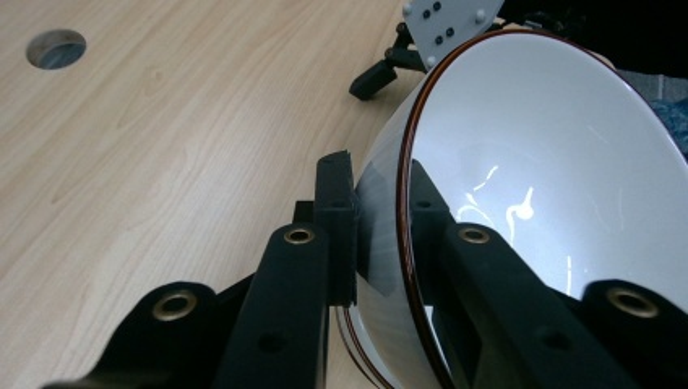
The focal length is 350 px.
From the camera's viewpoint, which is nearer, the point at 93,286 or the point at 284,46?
the point at 93,286

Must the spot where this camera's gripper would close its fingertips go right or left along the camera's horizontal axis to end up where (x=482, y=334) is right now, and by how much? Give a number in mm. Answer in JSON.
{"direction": "right", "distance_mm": 19}

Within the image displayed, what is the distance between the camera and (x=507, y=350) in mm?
52

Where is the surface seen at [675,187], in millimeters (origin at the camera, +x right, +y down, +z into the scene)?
(137, -3, 144)

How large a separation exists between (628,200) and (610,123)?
0.036m

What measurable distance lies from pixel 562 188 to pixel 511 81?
6.2 centimetres

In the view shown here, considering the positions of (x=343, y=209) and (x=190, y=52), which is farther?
(x=190, y=52)

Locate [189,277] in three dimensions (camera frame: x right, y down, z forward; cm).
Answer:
(-11.2, 6.0, 25.3)

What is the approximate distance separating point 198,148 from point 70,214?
10.6cm

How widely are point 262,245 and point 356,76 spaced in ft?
0.609

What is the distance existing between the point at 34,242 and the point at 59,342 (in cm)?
7.7

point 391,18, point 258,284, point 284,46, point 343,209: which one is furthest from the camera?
point 391,18

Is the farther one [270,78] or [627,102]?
[270,78]

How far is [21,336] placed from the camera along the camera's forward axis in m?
0.230

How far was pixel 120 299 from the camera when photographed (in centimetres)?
24.4

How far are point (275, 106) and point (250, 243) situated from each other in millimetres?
129

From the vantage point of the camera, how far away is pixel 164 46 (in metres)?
0.337

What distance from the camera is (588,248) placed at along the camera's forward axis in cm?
16.8

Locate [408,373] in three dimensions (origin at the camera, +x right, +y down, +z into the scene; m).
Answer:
(0.015, 0.044, 0.085)

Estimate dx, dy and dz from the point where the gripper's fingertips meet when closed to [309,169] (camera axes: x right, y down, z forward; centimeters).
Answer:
(-3.4, -1.7, 19.1)

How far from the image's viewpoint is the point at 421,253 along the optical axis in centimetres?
8.6

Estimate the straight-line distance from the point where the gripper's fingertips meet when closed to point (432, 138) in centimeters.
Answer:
6.6

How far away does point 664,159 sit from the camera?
0.479 ft

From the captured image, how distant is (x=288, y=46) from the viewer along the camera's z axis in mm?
349

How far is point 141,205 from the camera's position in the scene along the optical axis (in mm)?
272

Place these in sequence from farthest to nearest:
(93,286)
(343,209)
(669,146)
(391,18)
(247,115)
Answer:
(391,18) > (247,115) > (93,286) > (669,146) > (343,209)

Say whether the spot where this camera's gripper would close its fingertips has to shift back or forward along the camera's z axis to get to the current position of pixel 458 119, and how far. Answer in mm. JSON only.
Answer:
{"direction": "forward", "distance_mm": 51}
